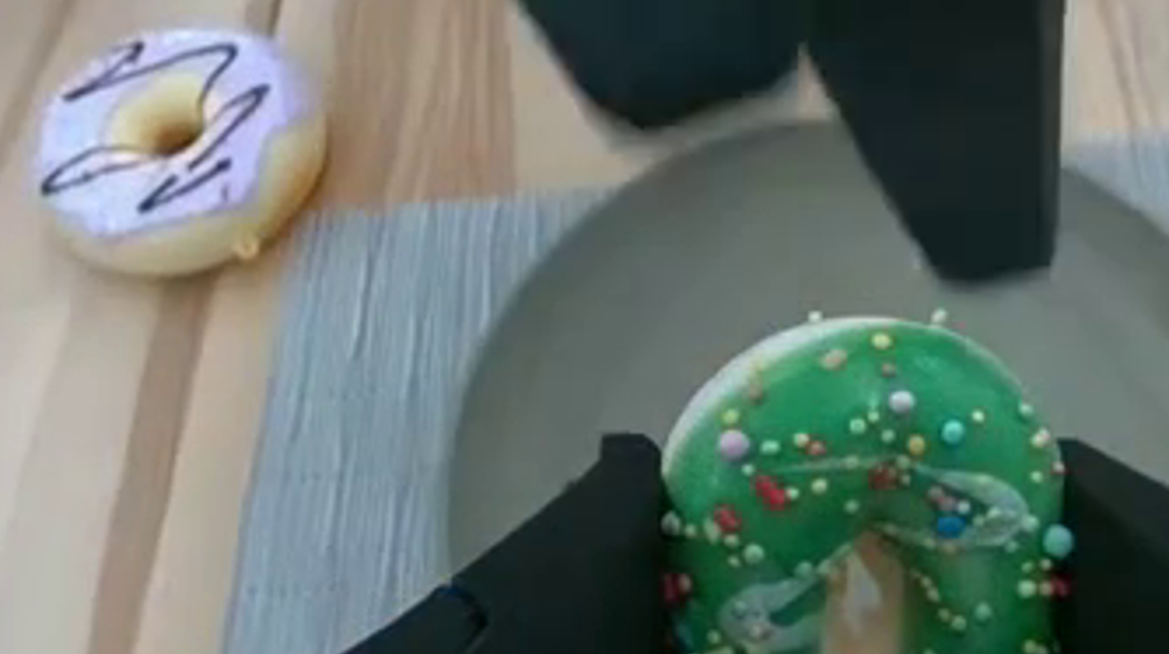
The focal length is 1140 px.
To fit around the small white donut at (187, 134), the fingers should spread 8.0 centimeters.
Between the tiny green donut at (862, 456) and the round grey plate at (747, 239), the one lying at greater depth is the round grey plate.
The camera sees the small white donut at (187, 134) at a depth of 33.2 centimeters.
